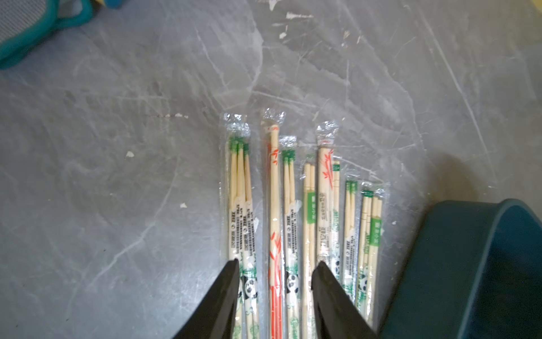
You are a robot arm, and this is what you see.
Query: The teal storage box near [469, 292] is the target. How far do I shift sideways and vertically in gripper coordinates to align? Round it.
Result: Move 17cm right and 8cm down.
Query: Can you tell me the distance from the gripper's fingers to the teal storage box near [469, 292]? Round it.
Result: The teal storage box near [469, 292] is 19cm away.
